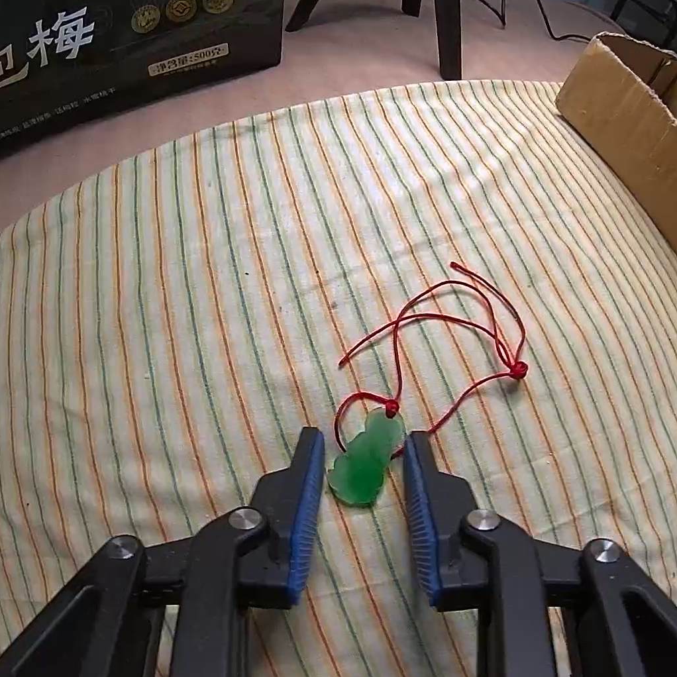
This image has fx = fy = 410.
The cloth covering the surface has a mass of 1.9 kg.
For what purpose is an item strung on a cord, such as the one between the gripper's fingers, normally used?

Worn as jewellery or hung as decoration

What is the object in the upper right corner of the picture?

An open cardboard box

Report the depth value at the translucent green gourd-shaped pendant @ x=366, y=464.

0.121 meters

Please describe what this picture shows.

A robotic gripper with blue-lined fingers is positioned around a green pendant on a red cord, which lies on a striped cloth with boxes in the background.

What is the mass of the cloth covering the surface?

The mass of the cloth is 1.9 kg.

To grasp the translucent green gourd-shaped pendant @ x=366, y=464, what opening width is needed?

0.014 meters

